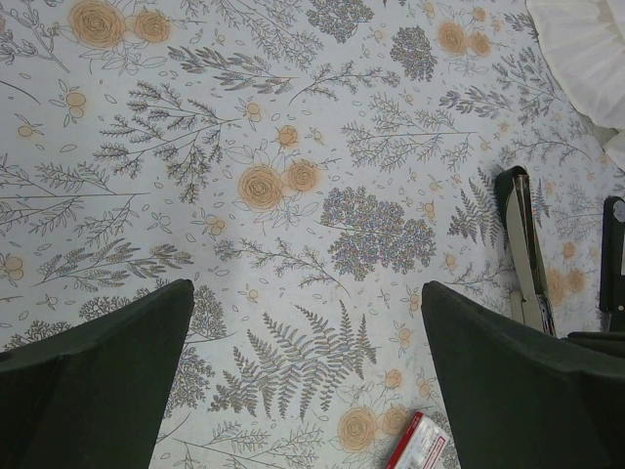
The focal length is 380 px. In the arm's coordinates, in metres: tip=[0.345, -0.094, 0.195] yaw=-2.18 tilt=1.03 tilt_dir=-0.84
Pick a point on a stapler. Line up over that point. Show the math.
Stapler: pixel (530, 303)
Where the gripper would land: (231, 285)
Offset right in the picture ≈ 0.317 m
Offset up in the picture ≈ -0.021 m
Picture right, in the arm's axes = (cos(yaw), sin(yaw)) = (cos(-2.18), sin(-2.18)) = (-0.572, -0.820)
Picture up, in the arm's axes = (-sin(yaw), cos(yaw)) = (0.820, -0.572)
Move = offset right × picture right + offset up × picture up = 0.317 × (-0.572, -0.820) + (-0.021) × (0.820, -0.572) = (-0.199, -0.248) m
Goal = tip + move = (0.345, -0.094) + (-0.199, -0.248) = (0.146, -0.342) m
Distance to move = √((-0.199)² + (-0.248)²) = 0.318 m
Lined up before moving (within 0.02 m)? 0.318 ≥ 0.02, so no
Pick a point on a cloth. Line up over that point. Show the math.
Cloth: pixel (296, 156)
Where the gripper would land: (231, 285)
Offset right in the picture ≈ 0.056 m
Offset up in the picture ≈ 0.117 m
Picture right, in the arm's axes = (cos(yaw), sin(yaw)) = (cos(-2.18), sin(-2.18)) = (-0.572, -0.820)
Picture up, in the arm's axes = (-sin(yaw), cos(yaw)) = (0.820, -0.572)
Move = offset right × picture right + offset up × picture up = 0.056 × (-0.572, -0.820) + 0.117 × (0.820, -0.572) = (0.064, -0.113) m
Goal = tip + move = (0.345, -0.094) + (0.064, -0.113) = (0.409, -0.207) m
Distance to move = √(0.064² + (-0.113)²) = 0.130 m
Lined up before moving (within 0.02 m)? 0.130 ≥ 0.02, so no
